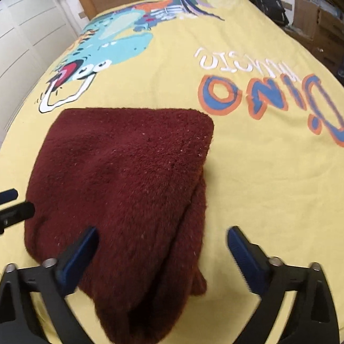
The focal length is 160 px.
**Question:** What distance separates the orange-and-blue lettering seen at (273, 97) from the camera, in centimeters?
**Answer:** 24

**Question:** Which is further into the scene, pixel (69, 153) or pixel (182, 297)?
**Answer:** pixel (69, 153)

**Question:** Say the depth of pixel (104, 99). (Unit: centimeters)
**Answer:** 31

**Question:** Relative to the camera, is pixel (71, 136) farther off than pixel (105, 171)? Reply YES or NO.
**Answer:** YES

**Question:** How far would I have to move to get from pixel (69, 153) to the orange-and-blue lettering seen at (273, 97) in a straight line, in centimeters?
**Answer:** 34

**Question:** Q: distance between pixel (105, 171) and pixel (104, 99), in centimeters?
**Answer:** 24

